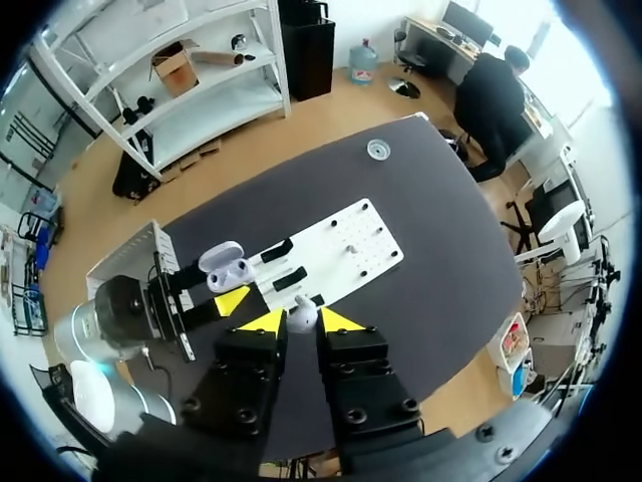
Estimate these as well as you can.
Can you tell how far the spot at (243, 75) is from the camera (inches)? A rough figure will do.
I'd say 55 inches.
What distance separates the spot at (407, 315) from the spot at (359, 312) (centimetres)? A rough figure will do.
~11 centimetres
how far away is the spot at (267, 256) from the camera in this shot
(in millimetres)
Roughly 402 millimetres from the viewpoint.
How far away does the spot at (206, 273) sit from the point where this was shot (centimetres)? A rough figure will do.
Around 20 centimetres.
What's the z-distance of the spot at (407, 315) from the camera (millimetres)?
Somewhere near 391 millimetres.
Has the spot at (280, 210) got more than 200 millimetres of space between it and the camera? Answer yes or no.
yes
